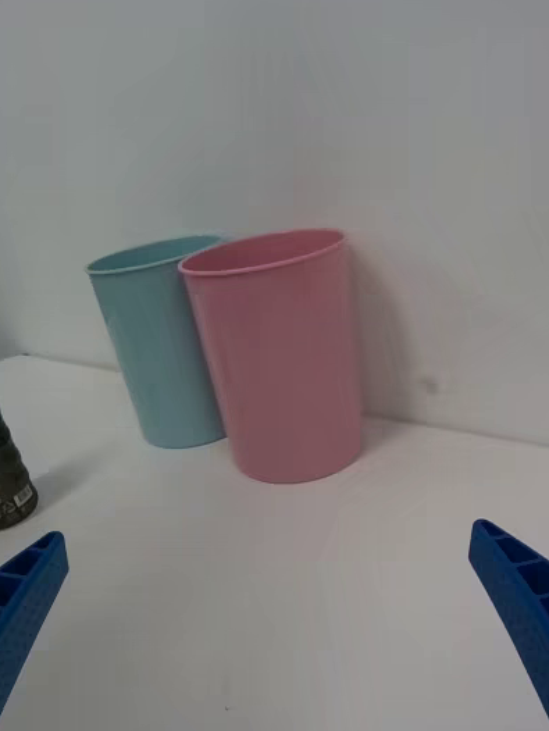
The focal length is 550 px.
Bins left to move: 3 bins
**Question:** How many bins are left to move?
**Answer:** There are 3 bins left to move.

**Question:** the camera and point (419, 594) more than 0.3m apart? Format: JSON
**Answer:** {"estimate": true}

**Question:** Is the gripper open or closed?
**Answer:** The gripper is open.

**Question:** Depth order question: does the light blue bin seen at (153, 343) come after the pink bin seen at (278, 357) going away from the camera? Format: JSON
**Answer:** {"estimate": true}

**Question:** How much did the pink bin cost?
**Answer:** Can't tell from the photo.

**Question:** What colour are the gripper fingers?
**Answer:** The gripper fingers are blue.

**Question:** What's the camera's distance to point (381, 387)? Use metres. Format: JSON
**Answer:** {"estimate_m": 0.625}

